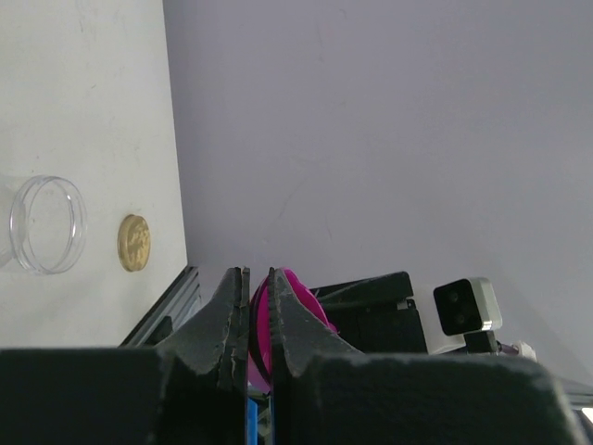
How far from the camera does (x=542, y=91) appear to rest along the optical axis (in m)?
0.811

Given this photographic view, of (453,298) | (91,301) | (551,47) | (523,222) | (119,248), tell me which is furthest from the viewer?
(523,222)

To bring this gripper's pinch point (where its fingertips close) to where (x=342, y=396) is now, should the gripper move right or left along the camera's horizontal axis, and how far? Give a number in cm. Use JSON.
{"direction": "right", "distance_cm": 1.7}

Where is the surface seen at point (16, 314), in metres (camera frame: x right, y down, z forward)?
(-0.257, 0.084, 0.345)

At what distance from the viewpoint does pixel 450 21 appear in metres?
0.781

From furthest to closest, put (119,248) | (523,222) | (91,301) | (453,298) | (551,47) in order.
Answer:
1. (523,222)
2. (551,47)
3. (119,248)
4. (91,301)
5. (453,298)

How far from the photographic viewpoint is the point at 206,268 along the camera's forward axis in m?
0.937

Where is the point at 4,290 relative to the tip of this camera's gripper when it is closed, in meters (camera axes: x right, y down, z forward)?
(-0.243, 0.040, 0.182)

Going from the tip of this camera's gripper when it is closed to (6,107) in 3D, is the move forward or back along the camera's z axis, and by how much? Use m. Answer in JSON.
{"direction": "forward", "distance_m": 0.191}

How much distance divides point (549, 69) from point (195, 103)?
694 millimetres

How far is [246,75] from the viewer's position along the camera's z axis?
81.4 centimetres

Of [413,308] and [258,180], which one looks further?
[258,180]

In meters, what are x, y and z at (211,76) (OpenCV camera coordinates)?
(-0.175, -0.299, 0.814)

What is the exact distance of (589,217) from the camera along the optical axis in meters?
0.872

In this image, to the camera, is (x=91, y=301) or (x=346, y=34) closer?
(x=91, y=301)

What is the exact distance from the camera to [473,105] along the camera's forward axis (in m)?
0.822

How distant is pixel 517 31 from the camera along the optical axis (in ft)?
2.569

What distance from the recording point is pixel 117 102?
1.820 ft

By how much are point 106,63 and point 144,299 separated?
0.358m

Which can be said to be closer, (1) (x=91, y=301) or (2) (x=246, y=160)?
(1) (x=91, y=301)

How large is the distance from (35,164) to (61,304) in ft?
0.494

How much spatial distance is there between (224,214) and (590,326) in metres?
0.850

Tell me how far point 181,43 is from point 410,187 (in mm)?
557

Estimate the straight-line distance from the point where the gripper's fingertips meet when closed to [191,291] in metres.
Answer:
0.761

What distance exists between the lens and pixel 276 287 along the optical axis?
11.6cm

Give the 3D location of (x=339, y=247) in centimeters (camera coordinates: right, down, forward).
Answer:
(9.4, 5.7, 90.6)

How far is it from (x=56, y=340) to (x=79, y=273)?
0.082 m
